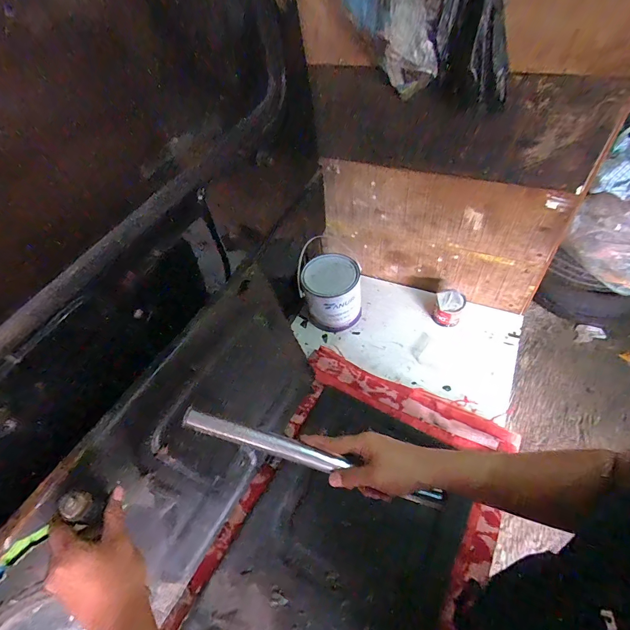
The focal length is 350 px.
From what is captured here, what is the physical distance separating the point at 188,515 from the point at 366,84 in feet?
2.686

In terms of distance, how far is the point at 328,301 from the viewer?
847mm

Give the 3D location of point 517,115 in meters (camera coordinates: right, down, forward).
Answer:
(0.317, -0.312, 0.552)

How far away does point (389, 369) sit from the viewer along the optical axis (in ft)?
2.803

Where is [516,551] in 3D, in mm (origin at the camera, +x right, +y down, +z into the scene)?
(344, 403, 603)

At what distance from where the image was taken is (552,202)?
26.11 inches

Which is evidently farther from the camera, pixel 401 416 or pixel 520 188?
pixel 401 416

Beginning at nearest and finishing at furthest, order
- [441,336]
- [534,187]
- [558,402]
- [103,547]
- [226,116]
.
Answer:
[103,547], [534,187], [226,116], [441,336], [558,402]

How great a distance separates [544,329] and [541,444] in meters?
0.513

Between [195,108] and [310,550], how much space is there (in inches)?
35.52

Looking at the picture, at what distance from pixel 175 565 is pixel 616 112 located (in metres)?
1.000

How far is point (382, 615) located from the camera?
1.915ft

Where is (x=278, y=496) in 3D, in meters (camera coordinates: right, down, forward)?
(-0.071, 0.348, 0.677)

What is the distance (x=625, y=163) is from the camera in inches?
45.16

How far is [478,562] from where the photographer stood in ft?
1.992

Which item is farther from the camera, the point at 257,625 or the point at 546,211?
the point at 546,211

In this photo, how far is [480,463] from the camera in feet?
1.298

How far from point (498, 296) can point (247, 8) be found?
0.783 m

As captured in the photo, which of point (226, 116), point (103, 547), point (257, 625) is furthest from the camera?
point (226, 116)

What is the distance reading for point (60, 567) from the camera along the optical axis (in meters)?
0.325

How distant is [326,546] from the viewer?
642 millimetres

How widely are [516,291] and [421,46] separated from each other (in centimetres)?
57.3

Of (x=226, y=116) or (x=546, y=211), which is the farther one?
(x=226, y=116)
